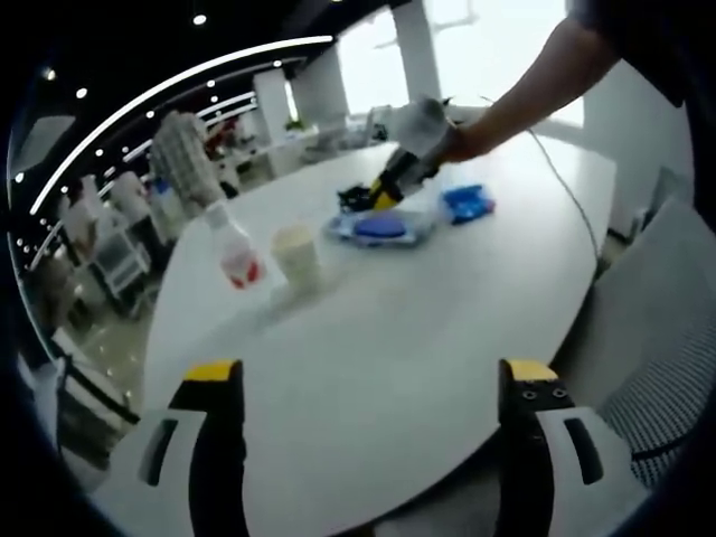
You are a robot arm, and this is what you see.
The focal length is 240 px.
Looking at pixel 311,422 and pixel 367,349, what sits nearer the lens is pixel 311,422.
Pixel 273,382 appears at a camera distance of two hundred thirty-nine millimetres.
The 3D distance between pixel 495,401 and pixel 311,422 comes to one hundred eighty-four millimetres.
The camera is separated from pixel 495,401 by one hundred eighty millimetres.
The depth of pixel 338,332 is two hundred eighty-eight millimetres.
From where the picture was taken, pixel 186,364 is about two hundred sixty-three millimetres away.
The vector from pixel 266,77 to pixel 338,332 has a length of six thousand forty-four millimetres.
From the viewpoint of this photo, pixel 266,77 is three thousand eight hundred twenty-two millimetres away.
